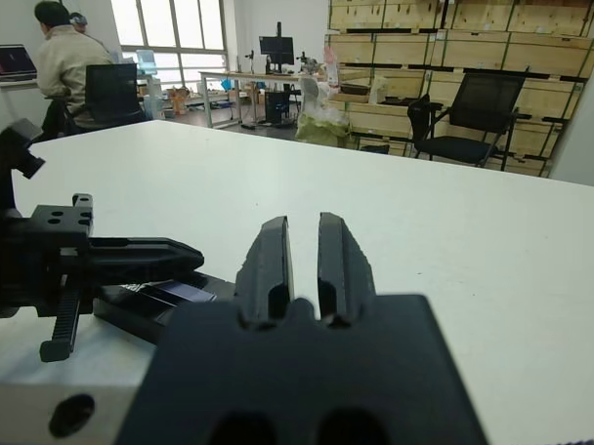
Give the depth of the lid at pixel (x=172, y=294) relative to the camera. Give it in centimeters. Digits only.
21.8
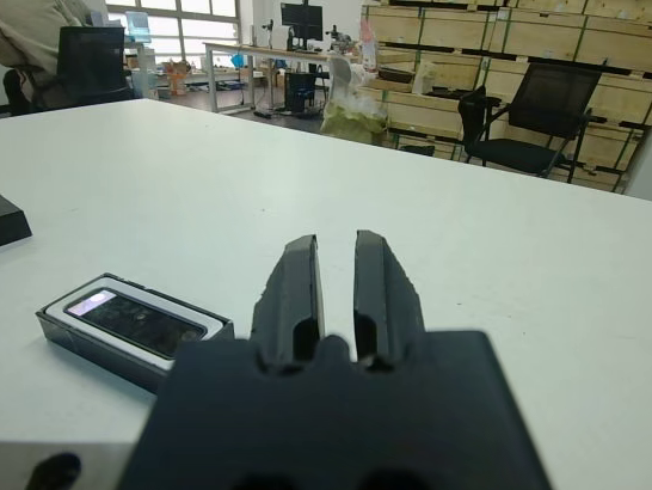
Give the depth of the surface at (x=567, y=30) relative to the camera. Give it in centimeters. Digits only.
216.8
